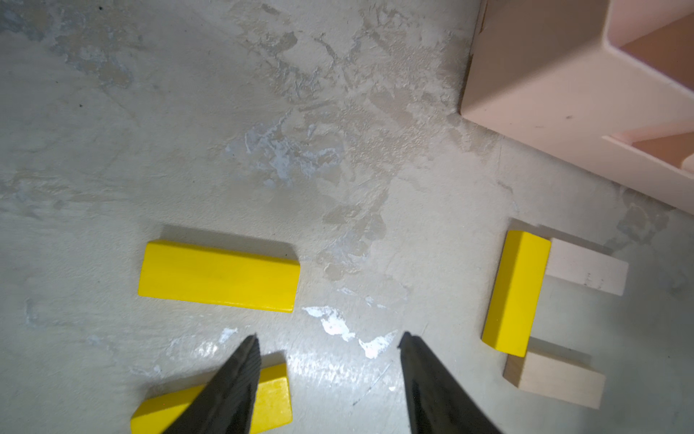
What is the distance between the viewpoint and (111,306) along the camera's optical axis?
15.0cm

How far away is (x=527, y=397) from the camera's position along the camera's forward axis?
208 mm

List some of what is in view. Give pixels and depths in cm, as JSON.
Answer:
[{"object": "peach slotted plastic file organizer", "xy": [545, 85], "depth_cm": 13.6}]

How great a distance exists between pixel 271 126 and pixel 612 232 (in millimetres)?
317

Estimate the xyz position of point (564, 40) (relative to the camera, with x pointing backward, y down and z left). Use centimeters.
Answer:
(-12.1, -8.0, -11.2)

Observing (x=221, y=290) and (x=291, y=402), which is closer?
(x=221, y=290)

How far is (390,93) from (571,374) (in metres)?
0.262

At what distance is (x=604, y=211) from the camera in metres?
0.226

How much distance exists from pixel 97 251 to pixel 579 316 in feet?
1.239

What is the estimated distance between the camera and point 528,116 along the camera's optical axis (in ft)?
0.549

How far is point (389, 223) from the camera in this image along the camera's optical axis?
0.610 ft

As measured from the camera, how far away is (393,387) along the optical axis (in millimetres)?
185

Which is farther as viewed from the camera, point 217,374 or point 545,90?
point 545,90

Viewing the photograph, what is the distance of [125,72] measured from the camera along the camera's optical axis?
15.2cm

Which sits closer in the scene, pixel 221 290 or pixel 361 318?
pixel 221 290

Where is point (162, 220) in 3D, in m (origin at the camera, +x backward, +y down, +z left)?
(-0.156, 0.005, 0.113)

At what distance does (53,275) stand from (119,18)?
15.2cm

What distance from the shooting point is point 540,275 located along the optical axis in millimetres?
193
